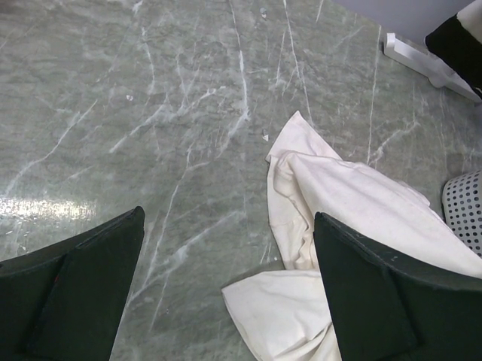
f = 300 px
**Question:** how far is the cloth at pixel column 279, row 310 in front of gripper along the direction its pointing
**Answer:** 2.4cm.

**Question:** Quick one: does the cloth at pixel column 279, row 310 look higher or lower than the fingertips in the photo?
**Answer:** Lower.

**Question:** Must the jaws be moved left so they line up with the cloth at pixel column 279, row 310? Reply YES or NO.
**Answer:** NO.

